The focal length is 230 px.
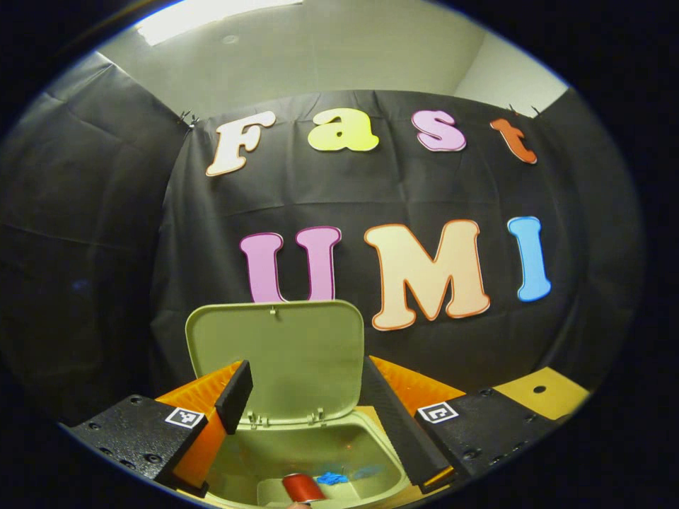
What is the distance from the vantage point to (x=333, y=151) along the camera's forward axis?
2.084ft

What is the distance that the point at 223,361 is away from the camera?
0.190 metres

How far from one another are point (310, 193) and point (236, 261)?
0.317 metres

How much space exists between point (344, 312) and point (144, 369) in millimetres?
784

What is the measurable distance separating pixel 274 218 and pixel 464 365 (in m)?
0.735

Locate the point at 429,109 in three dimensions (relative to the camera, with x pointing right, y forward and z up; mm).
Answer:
(368, 635, 614)

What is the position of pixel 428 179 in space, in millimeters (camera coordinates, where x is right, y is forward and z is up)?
(271, 599, 249)

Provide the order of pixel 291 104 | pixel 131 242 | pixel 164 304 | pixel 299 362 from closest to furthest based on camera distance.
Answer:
pixel 299 362, pixel 131 242, pixel 164 304, pixel 291 104

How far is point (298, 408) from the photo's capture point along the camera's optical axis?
21.8 centimetres

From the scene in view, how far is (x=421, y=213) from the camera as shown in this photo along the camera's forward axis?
58.0cm

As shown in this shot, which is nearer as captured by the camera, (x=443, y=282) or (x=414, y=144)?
(x=443, y=282)

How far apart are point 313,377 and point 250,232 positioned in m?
0.522

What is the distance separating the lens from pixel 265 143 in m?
0.658

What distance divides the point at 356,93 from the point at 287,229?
0.676 metres

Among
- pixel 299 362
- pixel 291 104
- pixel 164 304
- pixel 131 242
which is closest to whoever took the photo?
pixel 299 362

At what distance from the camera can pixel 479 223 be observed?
21.97 inches

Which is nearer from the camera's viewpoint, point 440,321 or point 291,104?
point 440,321

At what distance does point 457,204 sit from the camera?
576 millimetres

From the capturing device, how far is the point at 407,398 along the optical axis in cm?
8.5

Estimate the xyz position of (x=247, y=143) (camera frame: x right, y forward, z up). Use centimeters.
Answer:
(-30.9, 66.7, 45.7)

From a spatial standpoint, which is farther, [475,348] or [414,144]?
[414,144]

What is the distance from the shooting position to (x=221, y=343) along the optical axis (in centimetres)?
18.9

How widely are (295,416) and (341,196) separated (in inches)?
22.52
